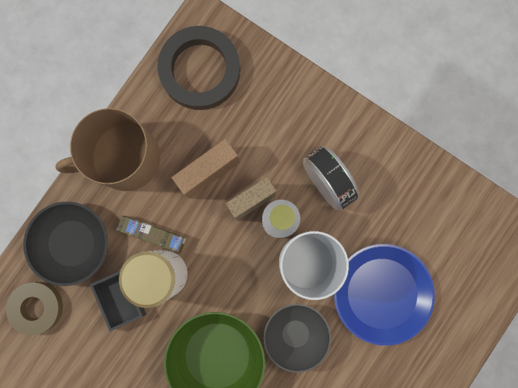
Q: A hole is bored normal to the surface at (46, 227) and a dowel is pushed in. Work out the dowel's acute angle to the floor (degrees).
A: 54°
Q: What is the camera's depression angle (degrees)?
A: 85°
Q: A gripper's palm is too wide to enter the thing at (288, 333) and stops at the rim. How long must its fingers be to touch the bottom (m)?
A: 0.03 meters
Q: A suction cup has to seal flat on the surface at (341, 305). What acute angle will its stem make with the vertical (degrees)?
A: 31°
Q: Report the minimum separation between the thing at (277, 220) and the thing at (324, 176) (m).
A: 0.05 meters
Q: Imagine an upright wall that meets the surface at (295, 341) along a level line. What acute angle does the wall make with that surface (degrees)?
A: 90°
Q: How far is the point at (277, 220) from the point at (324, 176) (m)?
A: 0.09 meters
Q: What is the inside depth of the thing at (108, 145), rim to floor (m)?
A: 0.09 meters
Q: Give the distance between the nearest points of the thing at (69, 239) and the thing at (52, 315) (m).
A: 0.01 meters
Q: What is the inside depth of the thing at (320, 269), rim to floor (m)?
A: 0.12 meters
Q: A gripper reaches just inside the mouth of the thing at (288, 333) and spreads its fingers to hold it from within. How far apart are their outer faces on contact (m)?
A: 0.08 meters
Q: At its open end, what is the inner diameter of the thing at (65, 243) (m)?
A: 0.11 meters
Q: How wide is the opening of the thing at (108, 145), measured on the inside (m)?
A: 0.09 meters
